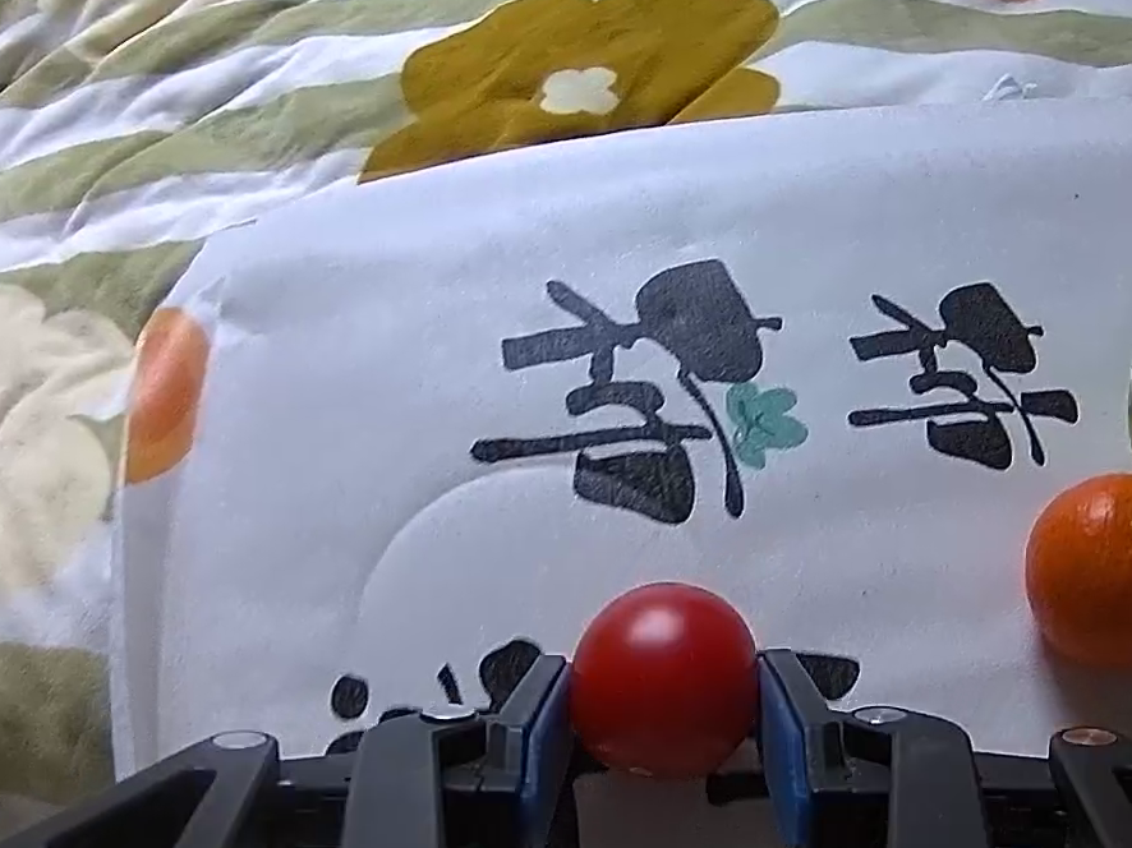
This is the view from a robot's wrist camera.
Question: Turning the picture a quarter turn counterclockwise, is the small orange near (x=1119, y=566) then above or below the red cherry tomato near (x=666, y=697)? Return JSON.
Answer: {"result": "above"}

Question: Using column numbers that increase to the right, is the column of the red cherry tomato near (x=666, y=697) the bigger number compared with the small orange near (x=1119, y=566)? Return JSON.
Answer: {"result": "no"}

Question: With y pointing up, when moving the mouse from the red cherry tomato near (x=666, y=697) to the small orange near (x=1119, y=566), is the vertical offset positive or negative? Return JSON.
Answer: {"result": "positive"}

